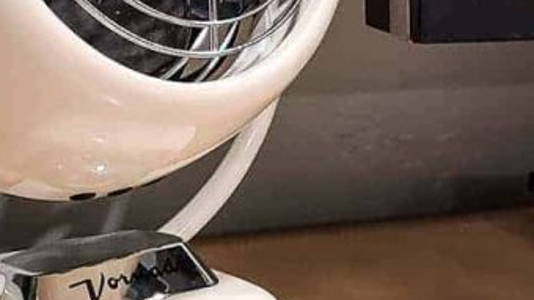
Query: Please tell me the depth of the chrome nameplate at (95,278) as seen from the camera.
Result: 0.524 m
